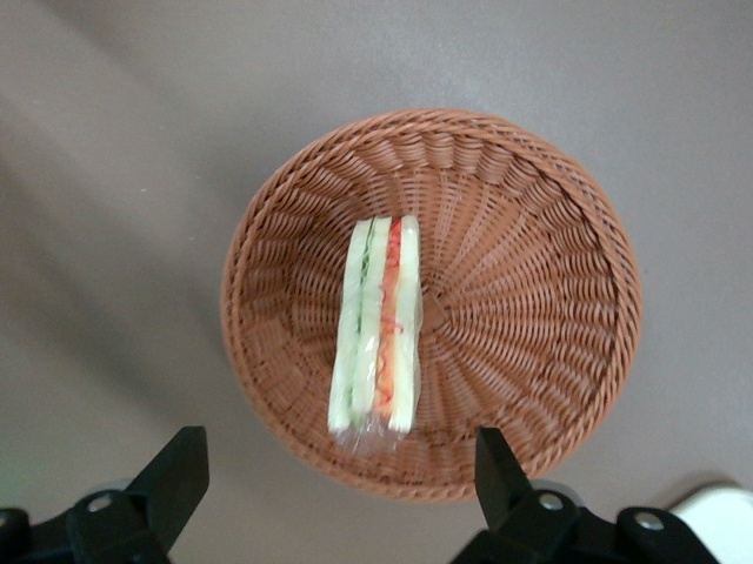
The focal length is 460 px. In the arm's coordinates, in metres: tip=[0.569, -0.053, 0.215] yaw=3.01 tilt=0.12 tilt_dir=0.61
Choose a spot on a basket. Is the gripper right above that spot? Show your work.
Basket: at (530, 295)
Spot straight below the gripper: (376, 322)
Offset right in the picture ≈ 0.111 m
Offset up in the picture ≈ -0.002 m
Picture right, in the arm's axes = (cos(yaw), sin(yaw)) = (cos(3.01), sin(3.01)) = (-0.991, 0.131)
Picture up, in the arm's axes = (-sin(yaw), cos(yaw)) = (-0.131, -0.991)
Move = offset right × picture right + offset up × picture up = 0.111 × (-0.991, 0.131) + (-0.002) × (-0.131, -0.991) = (-0.110, 0.017) m
Target = tip + move = (0.569, -0.053) + (-0.110, 0.017) = (0.459, -0.036) m
Length of the move = √((-0.110)² + 0.017²) = 0.111 m
Lined up (within 0.02 m)? 0.111 ≥ 0.02, so no
